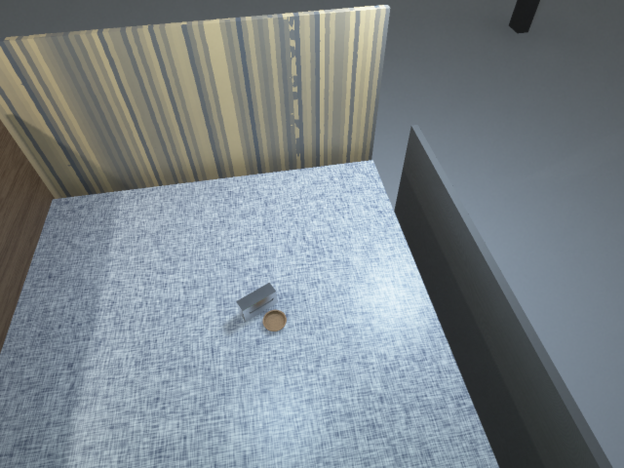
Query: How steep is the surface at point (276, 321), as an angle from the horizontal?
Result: 1 deg
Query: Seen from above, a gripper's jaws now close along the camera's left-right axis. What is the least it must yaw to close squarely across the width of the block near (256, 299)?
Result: 56 deg
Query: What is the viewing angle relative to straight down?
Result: 40 deg
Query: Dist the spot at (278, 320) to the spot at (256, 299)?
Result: 7cm
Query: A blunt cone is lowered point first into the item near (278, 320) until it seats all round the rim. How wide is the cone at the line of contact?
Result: 5cm
